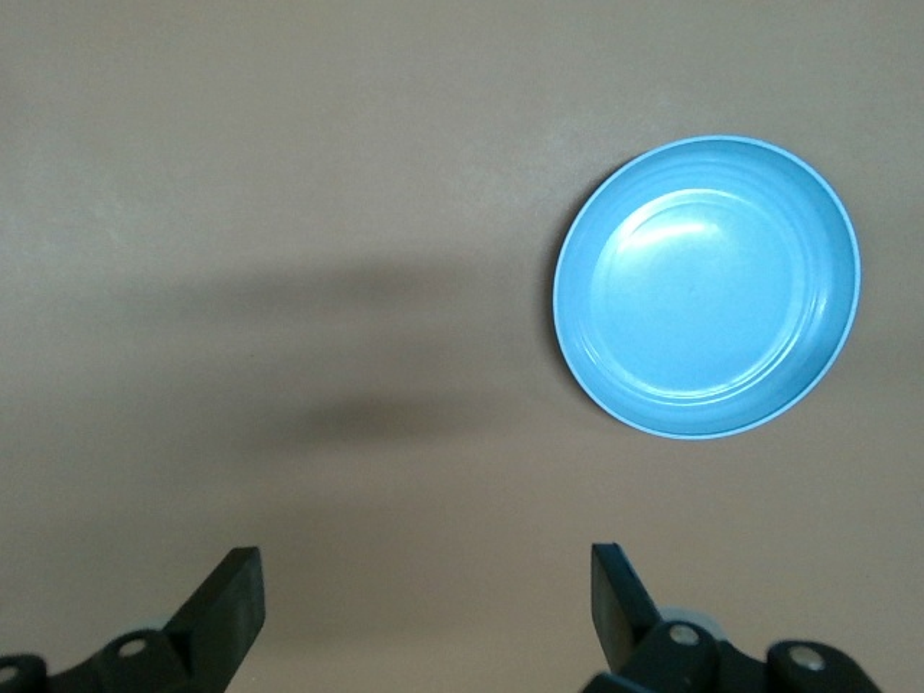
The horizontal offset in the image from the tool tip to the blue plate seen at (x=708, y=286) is 177 millimeters to the right.
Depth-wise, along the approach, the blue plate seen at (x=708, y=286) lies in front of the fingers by 221 millimeters.
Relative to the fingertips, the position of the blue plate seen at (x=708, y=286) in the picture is higher.
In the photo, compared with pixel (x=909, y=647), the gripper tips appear higher.
